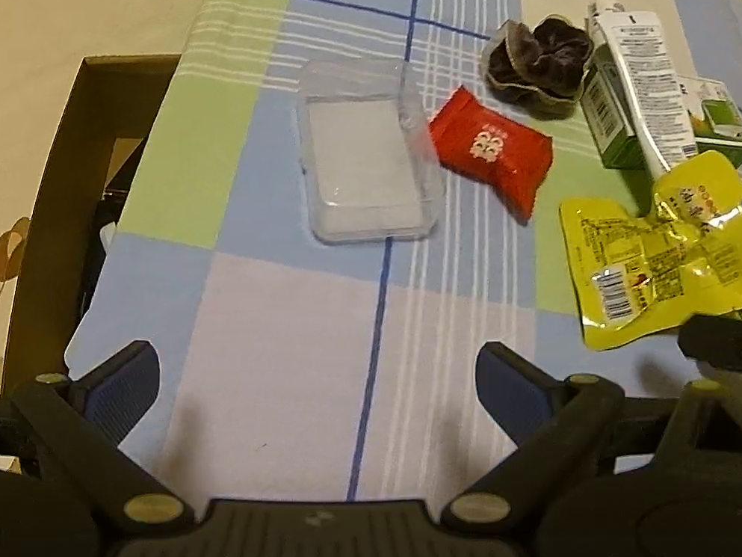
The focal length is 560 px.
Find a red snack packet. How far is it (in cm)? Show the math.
Location: (483, 145)
Opposite edges: (439, 110), (541, 183)
Size in pixels = √((541 − 439)² + (183 − 110)²) = 125 px
Physical size ≈ 6.3 cm
Distance = focal length × physical size / size in pixels = 560 × 6.3 / 125 = 28.2 cm
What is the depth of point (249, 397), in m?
0.214
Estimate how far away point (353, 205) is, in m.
0.260
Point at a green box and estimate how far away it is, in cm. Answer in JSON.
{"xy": [719, 128], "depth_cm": 27.4}
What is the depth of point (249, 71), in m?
0.295
